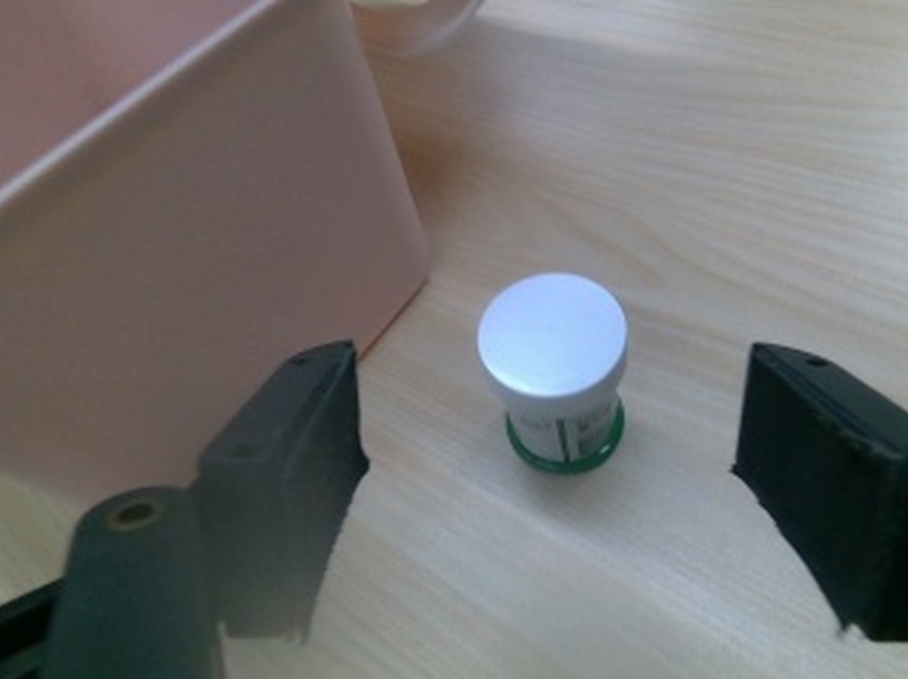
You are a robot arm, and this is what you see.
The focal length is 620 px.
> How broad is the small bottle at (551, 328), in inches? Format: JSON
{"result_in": 1.3}
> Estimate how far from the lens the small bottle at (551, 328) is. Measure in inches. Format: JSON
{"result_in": 6.5}
